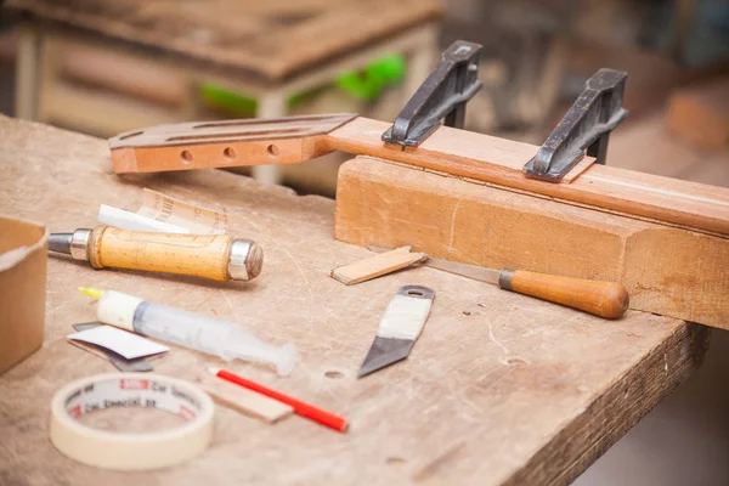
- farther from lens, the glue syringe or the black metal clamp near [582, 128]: The black metal clamp
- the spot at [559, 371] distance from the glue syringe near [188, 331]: 242 millimeters
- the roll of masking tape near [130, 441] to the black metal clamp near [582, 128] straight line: 484 millimeters
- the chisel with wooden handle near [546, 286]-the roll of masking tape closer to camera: The roll of masking tape
